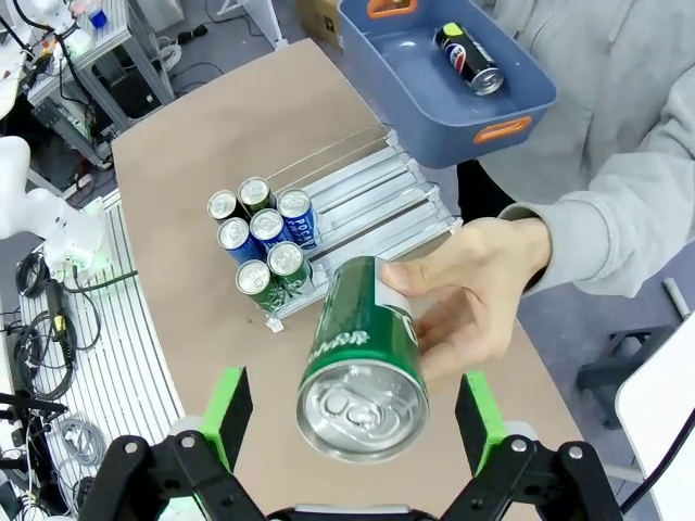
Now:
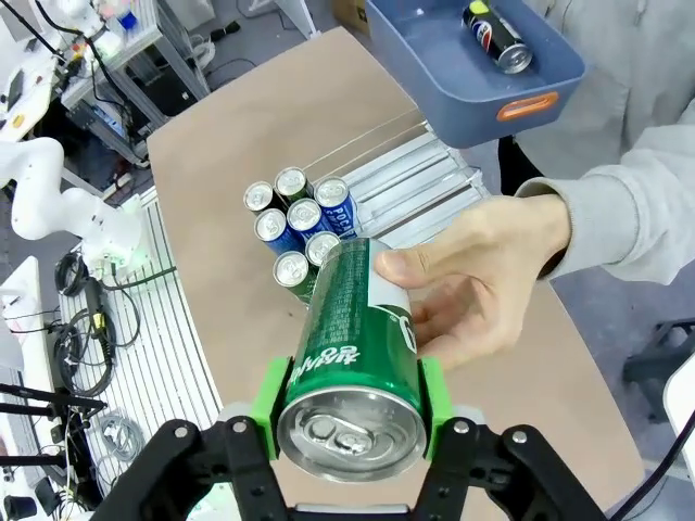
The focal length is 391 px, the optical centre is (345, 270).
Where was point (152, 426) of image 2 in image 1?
[113, 430]
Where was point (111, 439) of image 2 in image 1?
[72, 443]
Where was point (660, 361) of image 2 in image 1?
[614, 370]
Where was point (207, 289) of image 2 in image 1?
[169, 294]
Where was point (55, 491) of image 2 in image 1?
[18, 495]
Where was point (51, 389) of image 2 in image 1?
[11, 391]
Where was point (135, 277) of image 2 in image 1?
[96, 280]
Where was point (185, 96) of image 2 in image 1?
[149, 98]
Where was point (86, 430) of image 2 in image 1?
[47, 433]
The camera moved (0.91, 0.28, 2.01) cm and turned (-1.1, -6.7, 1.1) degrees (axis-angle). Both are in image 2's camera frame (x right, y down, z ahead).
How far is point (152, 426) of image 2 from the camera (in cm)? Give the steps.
In image 1: (113, 430)
Lens distortion: too large to triangulate
Depth ≈ 81.0 cm
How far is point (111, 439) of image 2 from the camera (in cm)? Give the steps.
In image 1: (72, 443)
Lens distortion: too large to triangulate
Depth ≈ 80.8 cm
